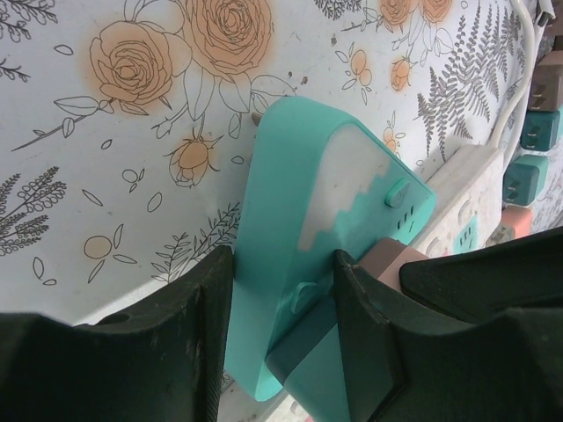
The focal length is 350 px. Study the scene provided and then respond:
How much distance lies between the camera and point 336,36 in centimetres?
16.6

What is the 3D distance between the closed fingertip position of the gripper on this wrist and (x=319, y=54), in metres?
0.10

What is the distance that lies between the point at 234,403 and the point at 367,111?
173 mm

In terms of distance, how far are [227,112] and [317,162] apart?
0.165 feet

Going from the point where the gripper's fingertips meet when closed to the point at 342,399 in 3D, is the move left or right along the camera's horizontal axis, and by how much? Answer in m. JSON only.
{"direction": "right", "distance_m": 0.022}

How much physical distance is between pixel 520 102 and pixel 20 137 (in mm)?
377

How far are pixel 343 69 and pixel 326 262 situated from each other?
0.328 feet

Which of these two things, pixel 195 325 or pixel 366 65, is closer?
pixel 195 325

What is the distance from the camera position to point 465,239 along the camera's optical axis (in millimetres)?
260

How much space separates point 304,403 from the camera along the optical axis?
4.99 inches

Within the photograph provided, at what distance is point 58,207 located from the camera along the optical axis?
0.11m

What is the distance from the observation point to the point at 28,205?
10.8 centimetres

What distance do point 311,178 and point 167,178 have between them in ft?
0.19

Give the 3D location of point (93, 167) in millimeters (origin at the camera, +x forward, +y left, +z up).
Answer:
(117, 63, 15)

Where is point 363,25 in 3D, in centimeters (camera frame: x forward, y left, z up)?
(17.5, -4.4, 9.6)

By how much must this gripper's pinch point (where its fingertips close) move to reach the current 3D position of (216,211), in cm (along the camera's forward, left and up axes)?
(0.3, 2.8, 1.9)

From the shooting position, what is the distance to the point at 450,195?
0.23 m

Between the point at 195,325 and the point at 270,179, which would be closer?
the point at 195,325

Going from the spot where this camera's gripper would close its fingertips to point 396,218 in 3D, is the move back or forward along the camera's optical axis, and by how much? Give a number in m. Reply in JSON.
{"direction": "forward", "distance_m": 0.025}

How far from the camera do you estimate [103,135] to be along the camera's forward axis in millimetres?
116

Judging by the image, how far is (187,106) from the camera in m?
0.13

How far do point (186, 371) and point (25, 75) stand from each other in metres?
0.10

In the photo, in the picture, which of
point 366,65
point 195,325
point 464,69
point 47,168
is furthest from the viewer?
point 464,69

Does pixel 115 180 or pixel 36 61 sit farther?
pixel 115 180

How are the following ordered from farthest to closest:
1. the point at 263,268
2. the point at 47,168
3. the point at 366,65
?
the point at 366,65 → the point at 263,268 → the point at 47,168

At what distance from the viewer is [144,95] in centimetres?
12.0

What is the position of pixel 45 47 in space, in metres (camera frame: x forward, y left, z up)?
(0.100, 0.068, 0.048)
